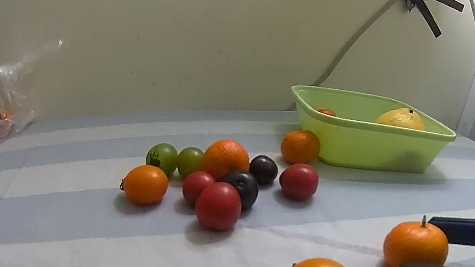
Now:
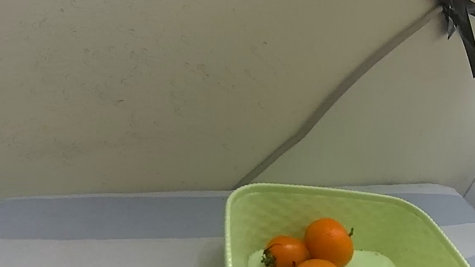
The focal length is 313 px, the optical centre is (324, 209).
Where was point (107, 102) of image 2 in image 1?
[214, 52]
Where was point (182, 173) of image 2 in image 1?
[256, 98]
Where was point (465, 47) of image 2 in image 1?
[424, 17]
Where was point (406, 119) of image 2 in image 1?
[392, 67]
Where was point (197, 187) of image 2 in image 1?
[264, 108]
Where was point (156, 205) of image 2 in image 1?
[241, 112]
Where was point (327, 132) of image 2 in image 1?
[341, 74]
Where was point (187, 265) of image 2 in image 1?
[267, 126]
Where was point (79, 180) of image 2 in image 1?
[189, 100]
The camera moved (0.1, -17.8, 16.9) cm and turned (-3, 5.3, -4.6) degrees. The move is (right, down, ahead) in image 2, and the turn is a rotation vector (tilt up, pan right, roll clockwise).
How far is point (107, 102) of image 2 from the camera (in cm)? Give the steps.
Match in image 1: (214, 52)
Lens distortion: too large to triangulate
Depth by eye ~ 20.0 cm
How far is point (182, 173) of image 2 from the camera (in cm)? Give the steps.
Match in image 1: (256, 98)
Lens distortion: too large to triangulate
Depth by eye ~ 27.9 cm
